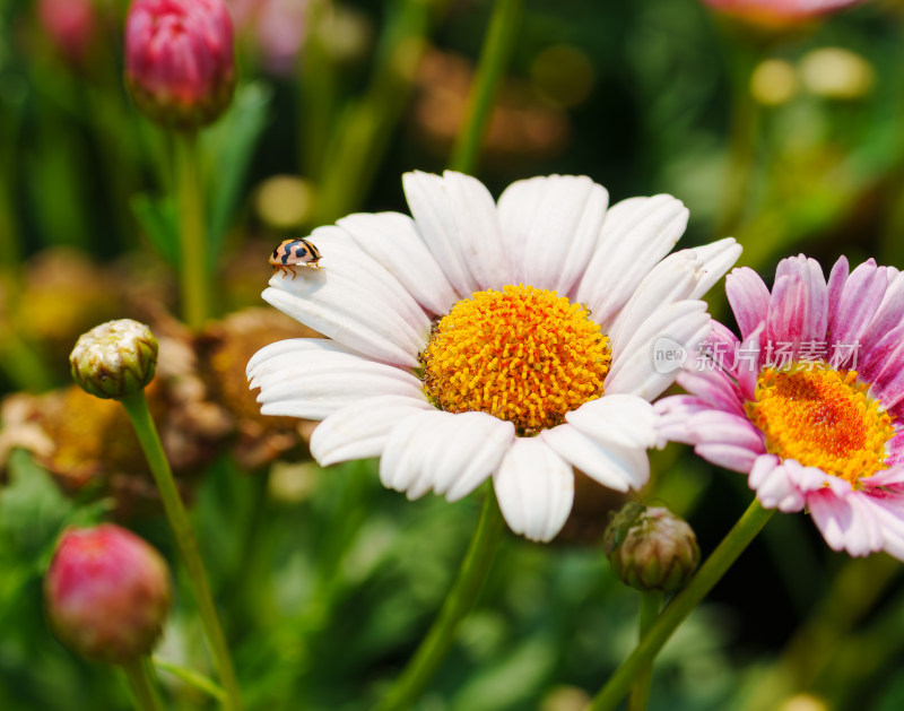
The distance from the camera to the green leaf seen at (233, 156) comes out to 6.9 in.
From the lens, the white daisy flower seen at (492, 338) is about 5.5 in away.
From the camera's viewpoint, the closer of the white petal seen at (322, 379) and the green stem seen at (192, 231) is the white petal.
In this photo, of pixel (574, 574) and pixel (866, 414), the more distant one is pixel (574, 574).
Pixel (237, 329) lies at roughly 6.5 in from the camera.
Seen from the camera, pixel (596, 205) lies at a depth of 5.7 in.
